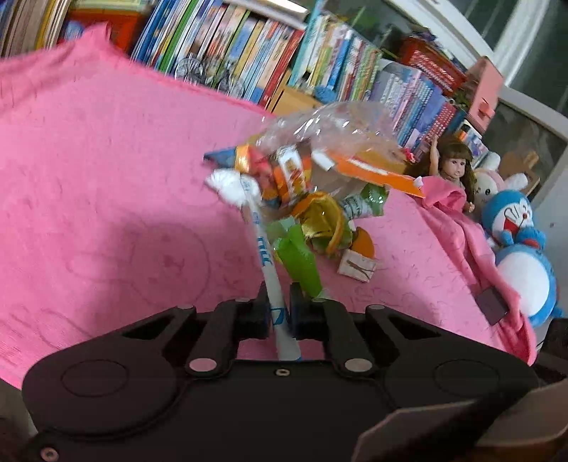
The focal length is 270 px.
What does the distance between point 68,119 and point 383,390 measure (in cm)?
37.2

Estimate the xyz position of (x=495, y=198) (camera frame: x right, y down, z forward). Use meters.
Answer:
(0.511, -0.064, 0.485)

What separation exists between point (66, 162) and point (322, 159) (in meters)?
0.250

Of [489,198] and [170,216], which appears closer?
[170,216]

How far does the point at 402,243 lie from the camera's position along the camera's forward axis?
15.78 inches

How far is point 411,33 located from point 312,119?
65.5 cm

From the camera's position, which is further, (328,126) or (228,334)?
(328,126)

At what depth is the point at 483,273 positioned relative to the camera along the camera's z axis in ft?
1.332

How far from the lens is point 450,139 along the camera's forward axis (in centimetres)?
58.3

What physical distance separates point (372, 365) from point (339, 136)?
0.223 m

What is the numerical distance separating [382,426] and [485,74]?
942mm

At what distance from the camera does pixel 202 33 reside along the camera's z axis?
465mm

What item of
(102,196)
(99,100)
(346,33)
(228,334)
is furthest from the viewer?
(346,33)

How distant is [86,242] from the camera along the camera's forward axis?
14.8 centimetres

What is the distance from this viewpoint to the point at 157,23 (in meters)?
0.405

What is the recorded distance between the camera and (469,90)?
601mm

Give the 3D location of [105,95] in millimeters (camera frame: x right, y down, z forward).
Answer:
(-272, -200, 305)

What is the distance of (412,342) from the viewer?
0.065m

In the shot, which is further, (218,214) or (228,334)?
(218,214)

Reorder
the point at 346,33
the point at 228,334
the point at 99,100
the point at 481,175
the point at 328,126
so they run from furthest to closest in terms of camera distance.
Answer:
the point at 481,175
the point at 346,33
the point at 99,100
the point at 328,126
the point at 228,334

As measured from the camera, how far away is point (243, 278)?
20.0 cm

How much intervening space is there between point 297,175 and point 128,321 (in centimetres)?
18.8

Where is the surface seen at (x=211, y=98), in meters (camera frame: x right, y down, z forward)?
(-0.145, -0.257, 0.486)
